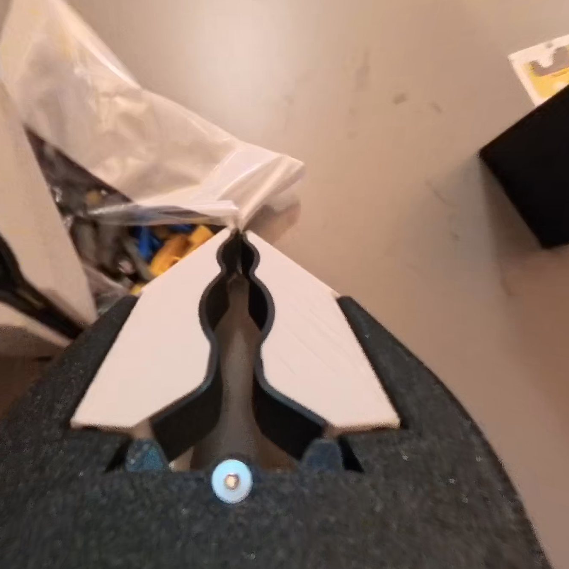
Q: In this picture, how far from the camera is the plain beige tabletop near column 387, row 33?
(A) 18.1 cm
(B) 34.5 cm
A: A
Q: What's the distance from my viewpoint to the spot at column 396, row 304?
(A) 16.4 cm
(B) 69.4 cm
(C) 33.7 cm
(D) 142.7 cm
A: A
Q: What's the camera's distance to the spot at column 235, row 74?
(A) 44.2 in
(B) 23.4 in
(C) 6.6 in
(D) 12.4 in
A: C
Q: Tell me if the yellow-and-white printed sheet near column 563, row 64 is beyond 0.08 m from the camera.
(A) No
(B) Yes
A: B
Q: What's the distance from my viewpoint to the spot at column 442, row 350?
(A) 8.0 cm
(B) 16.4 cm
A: B
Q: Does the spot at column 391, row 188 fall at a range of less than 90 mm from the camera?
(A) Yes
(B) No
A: B
